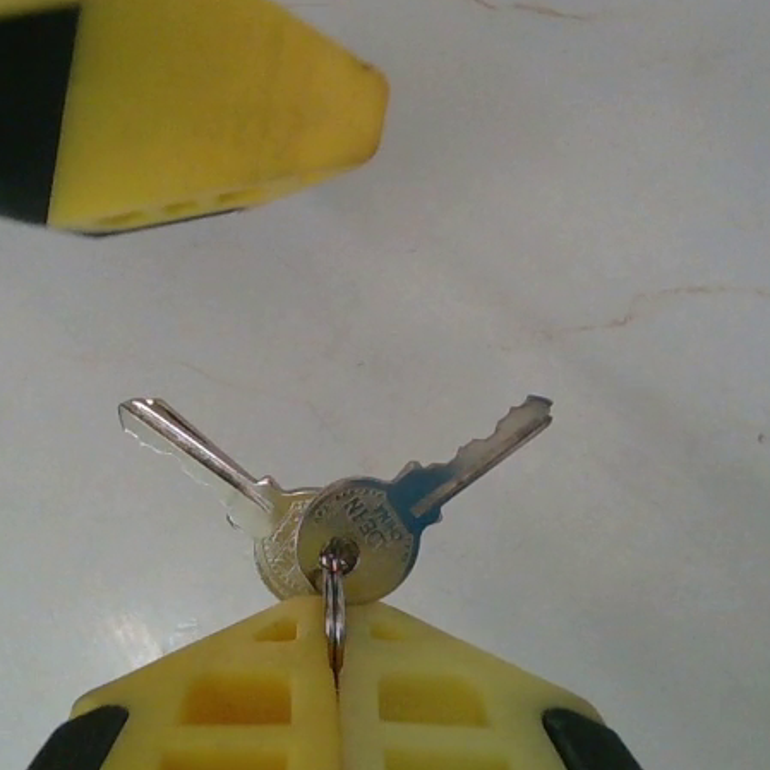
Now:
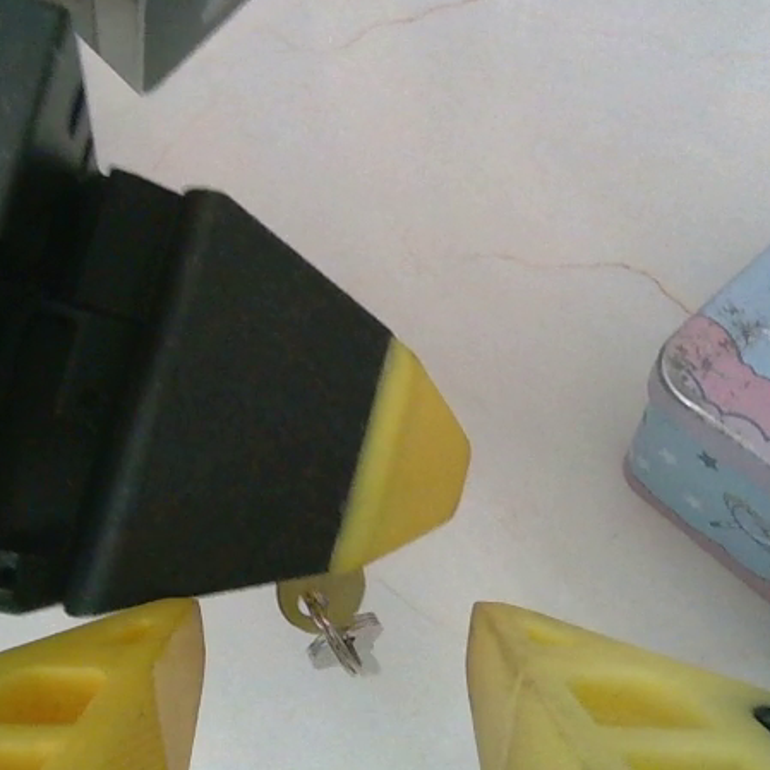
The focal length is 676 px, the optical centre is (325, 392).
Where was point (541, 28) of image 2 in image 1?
out of view
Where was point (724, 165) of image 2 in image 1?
out of view
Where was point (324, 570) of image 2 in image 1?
moved
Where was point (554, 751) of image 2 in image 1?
on the gripper
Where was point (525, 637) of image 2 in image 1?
on the gripper
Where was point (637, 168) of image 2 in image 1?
out of view
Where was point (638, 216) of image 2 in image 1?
out of view
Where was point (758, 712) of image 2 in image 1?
on the gripper
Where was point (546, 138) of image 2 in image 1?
out of view
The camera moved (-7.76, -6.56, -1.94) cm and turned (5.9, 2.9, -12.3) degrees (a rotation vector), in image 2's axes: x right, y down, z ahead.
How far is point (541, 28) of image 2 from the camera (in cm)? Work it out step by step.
Same point in image 1: out of view, so can't triangulate
Depth by eye: about 36.6 cm
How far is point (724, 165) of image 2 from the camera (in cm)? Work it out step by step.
Same point in image 1: out of view, so can't triangulate
Depth by eye: about 29.6 cm
